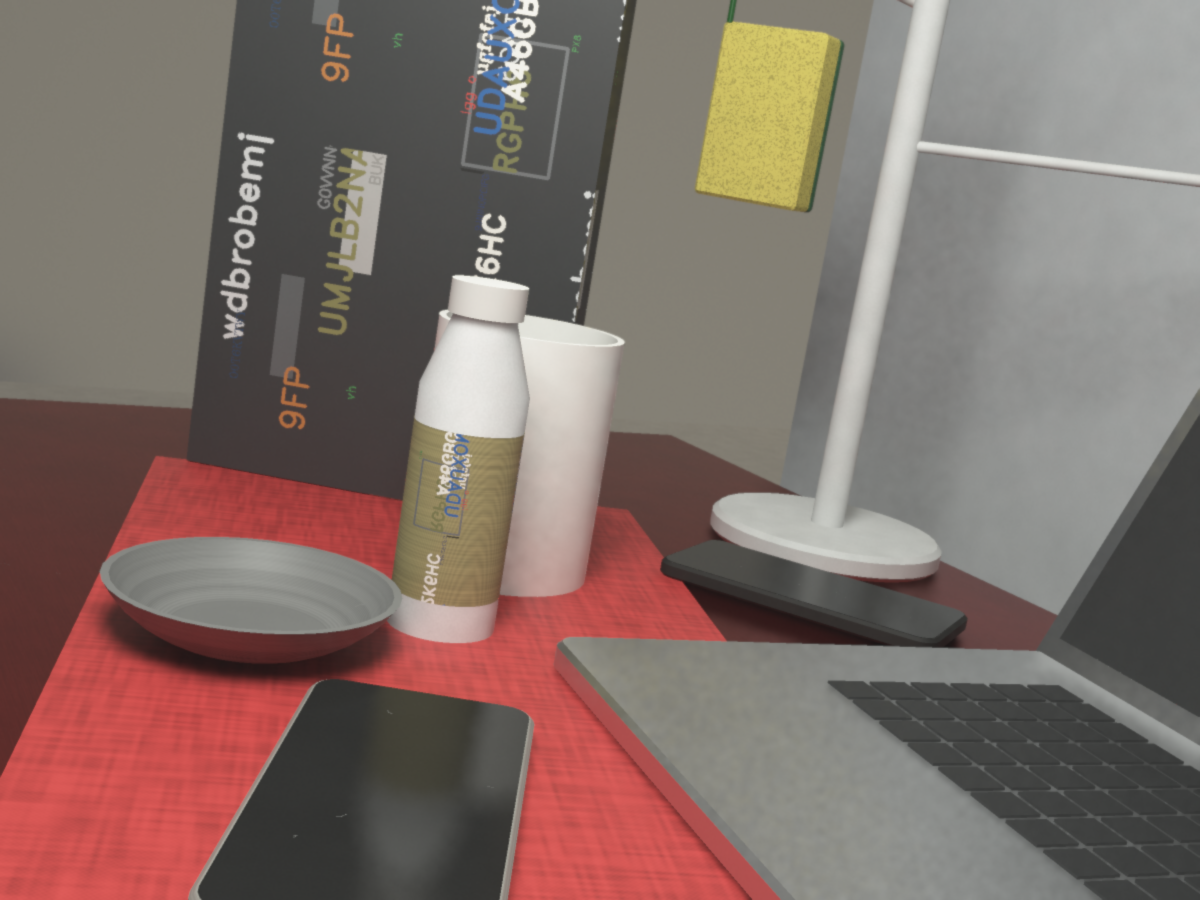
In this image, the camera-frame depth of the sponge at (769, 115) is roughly 82.6 centimeters.
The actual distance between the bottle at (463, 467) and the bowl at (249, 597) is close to 10.0 centimeters.
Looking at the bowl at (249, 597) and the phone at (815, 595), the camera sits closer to the bowl.
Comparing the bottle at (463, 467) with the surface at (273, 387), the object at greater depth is the surface at (273, 387).
